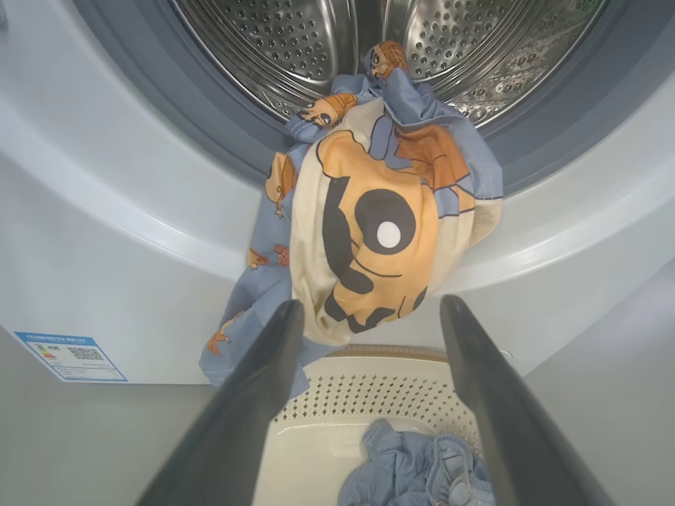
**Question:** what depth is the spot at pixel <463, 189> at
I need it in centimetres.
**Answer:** around 22.2 centimetres

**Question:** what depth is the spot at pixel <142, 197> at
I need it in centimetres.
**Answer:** around 23.5 centimetres

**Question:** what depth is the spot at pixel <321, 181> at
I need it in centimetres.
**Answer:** around 19.7 centimetres

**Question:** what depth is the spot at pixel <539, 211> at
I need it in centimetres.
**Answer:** around 25.6 centimetres

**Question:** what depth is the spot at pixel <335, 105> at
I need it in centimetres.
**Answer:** around 24.0 centimetres

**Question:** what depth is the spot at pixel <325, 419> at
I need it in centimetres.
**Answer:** around 43.2 centimetres

